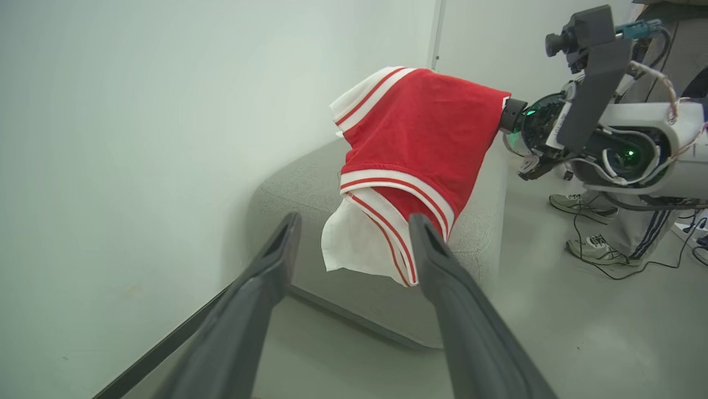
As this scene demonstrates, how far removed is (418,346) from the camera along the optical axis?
551 millimetres

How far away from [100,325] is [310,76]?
28.55 inches

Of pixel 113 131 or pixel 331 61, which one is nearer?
pixel 113 131

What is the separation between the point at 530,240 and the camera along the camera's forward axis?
1.04 meters

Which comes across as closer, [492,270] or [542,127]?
[542,127]

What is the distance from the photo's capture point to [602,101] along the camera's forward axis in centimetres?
19.5

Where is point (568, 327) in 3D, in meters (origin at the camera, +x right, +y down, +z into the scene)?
(0.584, 0.314, 0.717)

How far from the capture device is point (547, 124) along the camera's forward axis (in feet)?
0.74

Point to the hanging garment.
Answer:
(420, 128)

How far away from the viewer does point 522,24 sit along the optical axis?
1.35 metres

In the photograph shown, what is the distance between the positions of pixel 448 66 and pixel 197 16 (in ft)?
5.02

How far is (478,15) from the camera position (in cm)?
137.7

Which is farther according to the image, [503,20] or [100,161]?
[503,20]

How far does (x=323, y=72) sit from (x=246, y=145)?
1.116ft

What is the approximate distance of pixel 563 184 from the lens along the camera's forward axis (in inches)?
58.70

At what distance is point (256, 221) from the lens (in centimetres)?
60.3

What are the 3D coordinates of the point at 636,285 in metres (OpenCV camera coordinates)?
(0.938, 0.243, 0.852)

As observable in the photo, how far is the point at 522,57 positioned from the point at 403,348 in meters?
1.67
